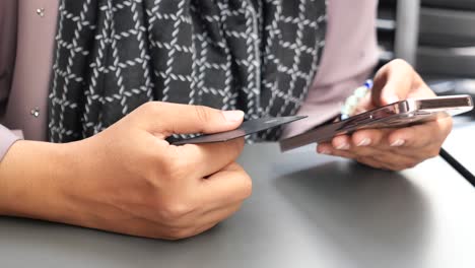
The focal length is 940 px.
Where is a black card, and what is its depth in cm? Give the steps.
Position in the image: (242, 130)
Edges: (174, 144), (306, 116)
Apparent size = √((306 − 174)² + (144 − 116)²) = 135 px
Real size ≈ 8.0 cm
Distance from the camera = focal length × real size / apparent size = 940 × 8.0 / 135 = 55.7 cm
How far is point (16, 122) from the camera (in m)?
0.737
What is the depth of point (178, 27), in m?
0.694
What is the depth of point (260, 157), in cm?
68.5
